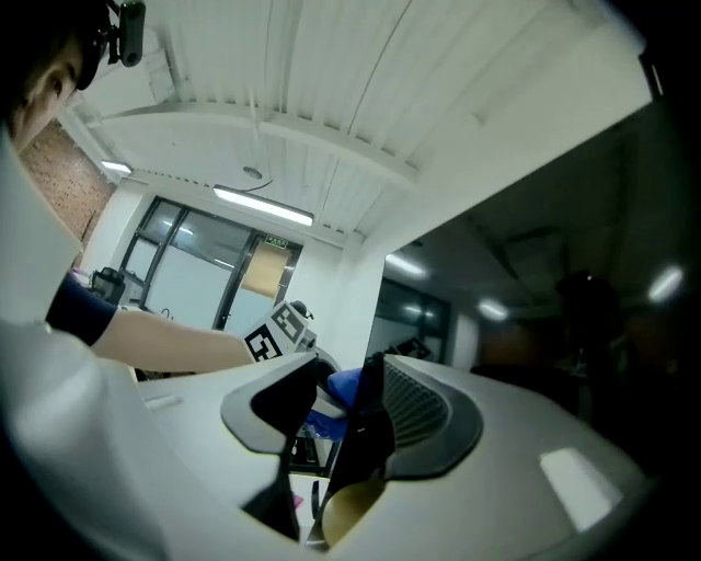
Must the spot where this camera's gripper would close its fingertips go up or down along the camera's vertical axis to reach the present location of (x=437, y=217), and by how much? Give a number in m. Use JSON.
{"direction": "up", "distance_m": 0.433}

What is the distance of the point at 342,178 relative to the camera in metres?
1.56

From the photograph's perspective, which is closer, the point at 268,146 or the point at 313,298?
the point at 268,146

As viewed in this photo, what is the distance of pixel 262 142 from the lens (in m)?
1.25

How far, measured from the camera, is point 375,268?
1676 millimetres

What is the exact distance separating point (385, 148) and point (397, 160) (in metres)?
0.14

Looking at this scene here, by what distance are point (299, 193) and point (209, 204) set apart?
1.74 m

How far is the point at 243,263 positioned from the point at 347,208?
1.90 meters

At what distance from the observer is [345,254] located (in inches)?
97.66

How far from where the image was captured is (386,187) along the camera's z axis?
1.54 metres

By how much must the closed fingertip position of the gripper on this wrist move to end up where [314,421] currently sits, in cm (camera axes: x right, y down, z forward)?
(-5.1, 17.6, 10.6)

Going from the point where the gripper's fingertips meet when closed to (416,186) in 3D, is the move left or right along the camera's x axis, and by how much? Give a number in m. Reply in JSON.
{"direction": "right", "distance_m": 0.545}

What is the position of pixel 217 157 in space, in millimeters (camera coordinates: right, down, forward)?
(-1652, -1490, 1436)

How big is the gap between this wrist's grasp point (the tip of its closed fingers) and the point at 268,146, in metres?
1.97

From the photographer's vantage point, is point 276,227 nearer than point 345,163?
No

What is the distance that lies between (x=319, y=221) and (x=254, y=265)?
128.4cm

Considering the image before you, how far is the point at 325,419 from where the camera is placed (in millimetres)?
203

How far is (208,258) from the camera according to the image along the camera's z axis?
2317mm

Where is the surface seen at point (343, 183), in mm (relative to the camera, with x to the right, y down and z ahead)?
(-85, -1006, 1627)

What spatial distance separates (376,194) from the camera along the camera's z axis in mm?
1668

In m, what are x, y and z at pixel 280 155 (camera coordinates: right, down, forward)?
(-0.716, -1.251, 1.387)

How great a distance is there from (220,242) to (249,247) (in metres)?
0.57

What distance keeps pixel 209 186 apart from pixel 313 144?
7.599 ft

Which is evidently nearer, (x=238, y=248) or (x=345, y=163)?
(x=345, y=163)

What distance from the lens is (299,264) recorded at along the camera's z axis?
8.010 feet
